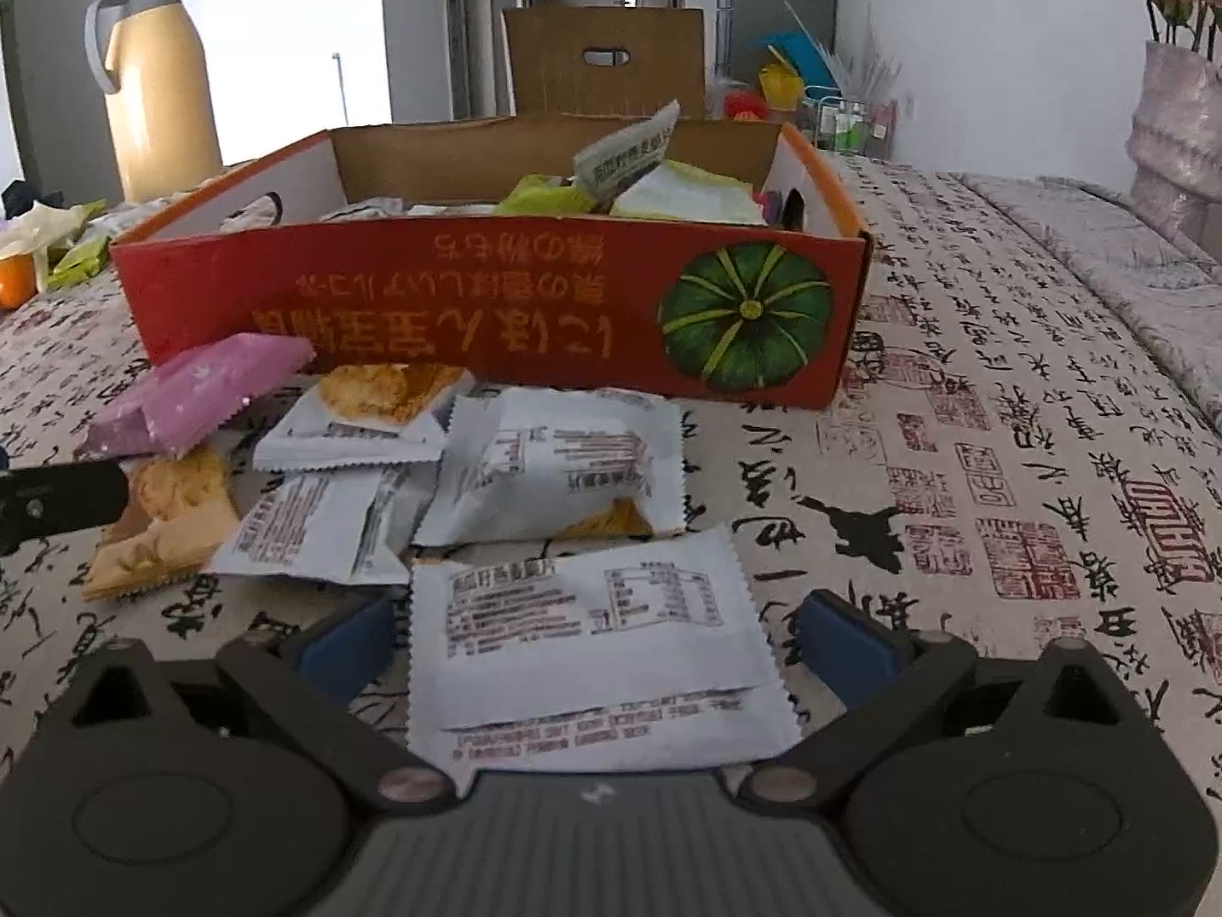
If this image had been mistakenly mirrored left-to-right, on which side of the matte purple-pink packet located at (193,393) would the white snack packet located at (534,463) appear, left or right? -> Left
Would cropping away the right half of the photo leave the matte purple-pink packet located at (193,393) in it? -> Yes
